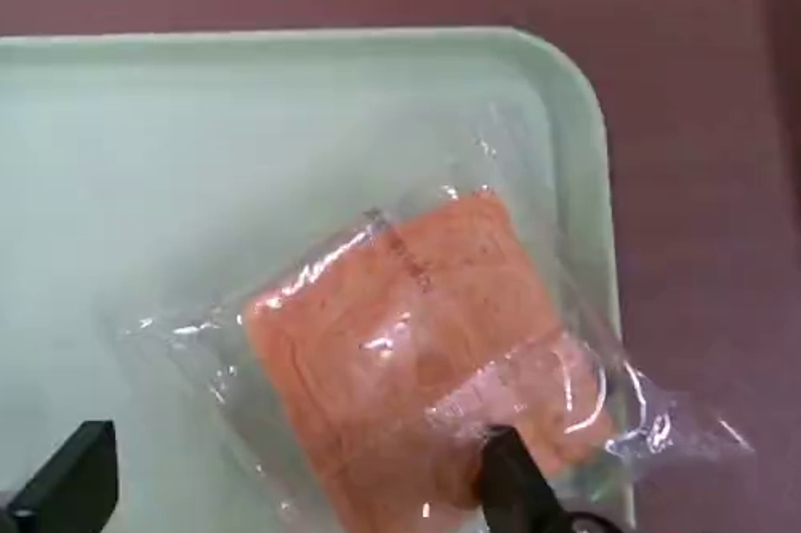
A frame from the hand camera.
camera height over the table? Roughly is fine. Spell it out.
Twenty centimetres.
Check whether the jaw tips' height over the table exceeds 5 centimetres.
No.
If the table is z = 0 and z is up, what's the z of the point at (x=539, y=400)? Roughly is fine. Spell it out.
Five centimetres.
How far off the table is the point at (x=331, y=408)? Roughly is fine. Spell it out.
Four centimetres.
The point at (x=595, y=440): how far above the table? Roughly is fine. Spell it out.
Four centimetres.
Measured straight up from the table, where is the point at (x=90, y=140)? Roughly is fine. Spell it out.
Zero centimetres.
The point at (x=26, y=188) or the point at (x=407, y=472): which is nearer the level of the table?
The point at (x=26, y=188).
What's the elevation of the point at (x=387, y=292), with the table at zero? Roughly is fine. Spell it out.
Five centimetres.
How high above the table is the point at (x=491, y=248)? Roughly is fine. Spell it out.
Four centimetres.
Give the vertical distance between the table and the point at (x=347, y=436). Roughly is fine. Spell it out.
Four centimetres.
